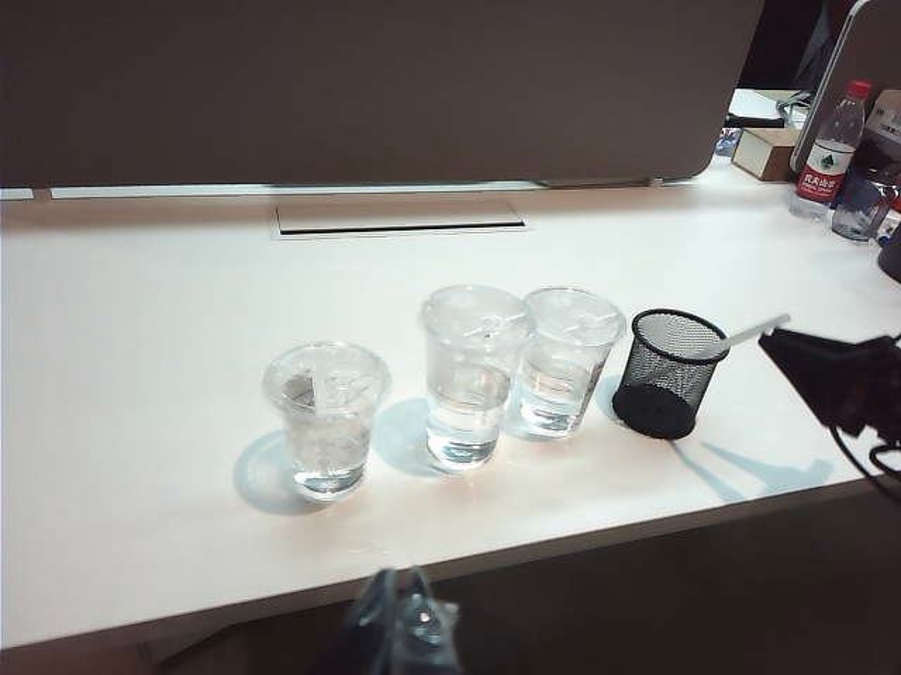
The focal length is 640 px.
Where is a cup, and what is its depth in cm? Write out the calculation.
Location: (327, 387)
Edge pixels: (314, 343), (358, 484)
Apparent size = √((358 − 314)² + (484 − 343)²) = 148 px
Physical size ≈ 12.3 cm
Depth = focal length × physical size / apparent size = 640 × 12.3 / 148 = 53.2 cm
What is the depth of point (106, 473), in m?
0.532
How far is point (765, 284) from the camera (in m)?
0.929
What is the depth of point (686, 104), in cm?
111.6
